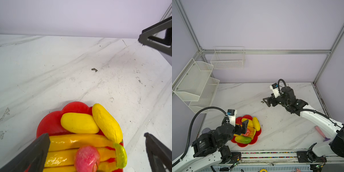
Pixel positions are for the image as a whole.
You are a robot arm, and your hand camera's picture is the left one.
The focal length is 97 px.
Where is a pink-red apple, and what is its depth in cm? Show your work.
Location: (87, 157)
Endpoints: (75, 158), (100, 158)
Size in pixels = 100 - 75 = 25 px
Real size ≈ 5.6 cm
Depth = focal length · real size / size in pixels = 97 · 5.6 / 25 = 21.7 cm
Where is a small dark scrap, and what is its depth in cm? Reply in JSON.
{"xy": [94, 69], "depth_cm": 49.4}
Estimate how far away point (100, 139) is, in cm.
27.6
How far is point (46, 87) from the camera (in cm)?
38.3
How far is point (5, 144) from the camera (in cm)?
26.6
